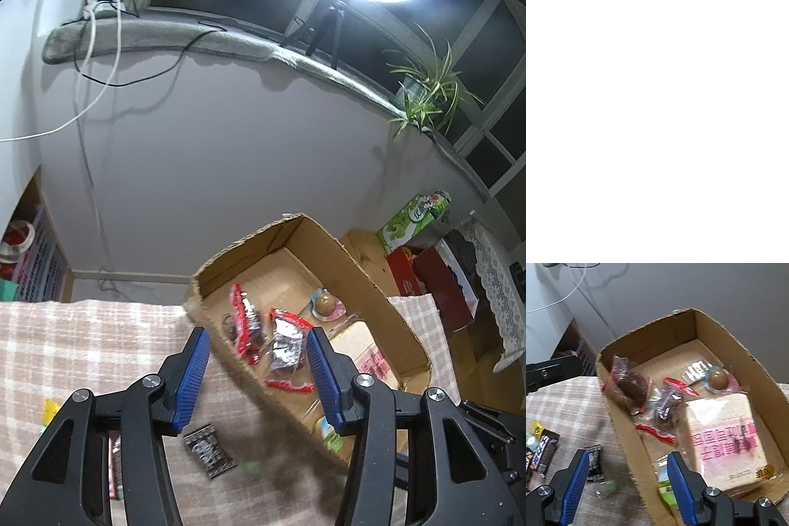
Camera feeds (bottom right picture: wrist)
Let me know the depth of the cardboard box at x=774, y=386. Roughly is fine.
About 7 inches.
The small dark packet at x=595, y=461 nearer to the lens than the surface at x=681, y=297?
Yes.
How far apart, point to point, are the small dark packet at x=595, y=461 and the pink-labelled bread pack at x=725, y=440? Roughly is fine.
About 7 inches.
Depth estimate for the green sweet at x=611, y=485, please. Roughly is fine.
About 9 inches.
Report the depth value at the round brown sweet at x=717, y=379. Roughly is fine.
About 10 inches.
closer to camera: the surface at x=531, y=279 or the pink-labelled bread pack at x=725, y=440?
The pink-labelled bread pack at x=725, y=440.
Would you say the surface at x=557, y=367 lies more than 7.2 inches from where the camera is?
No.
